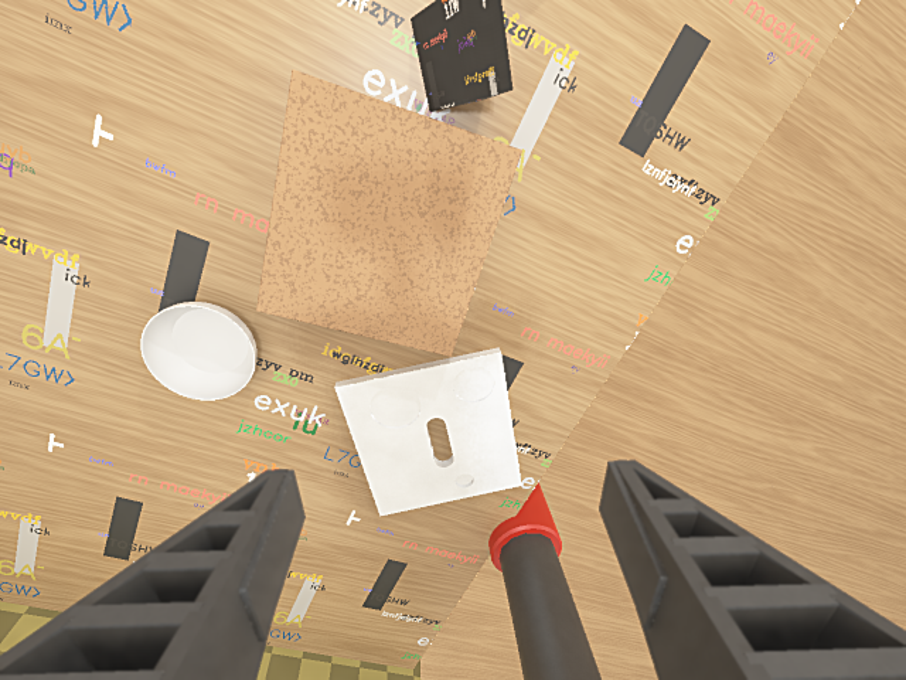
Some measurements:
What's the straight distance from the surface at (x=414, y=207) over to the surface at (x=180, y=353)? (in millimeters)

257 mm

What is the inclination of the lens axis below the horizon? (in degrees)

64°

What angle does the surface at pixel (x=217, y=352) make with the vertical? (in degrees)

90°

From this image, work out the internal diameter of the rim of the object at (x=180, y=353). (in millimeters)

90 mm

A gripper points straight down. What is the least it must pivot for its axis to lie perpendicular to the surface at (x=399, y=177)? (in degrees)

0°

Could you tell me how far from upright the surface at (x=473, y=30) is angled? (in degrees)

23°

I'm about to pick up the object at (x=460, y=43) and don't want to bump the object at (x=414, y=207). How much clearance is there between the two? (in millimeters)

5 mm

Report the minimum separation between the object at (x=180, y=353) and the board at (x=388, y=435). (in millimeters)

74 mm

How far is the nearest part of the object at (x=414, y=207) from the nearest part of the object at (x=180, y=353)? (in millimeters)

23 mm

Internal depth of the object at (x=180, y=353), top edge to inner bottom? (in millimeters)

26 mm

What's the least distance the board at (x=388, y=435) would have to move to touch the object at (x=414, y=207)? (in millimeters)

20 mm

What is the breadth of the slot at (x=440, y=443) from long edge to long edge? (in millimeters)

21 mm

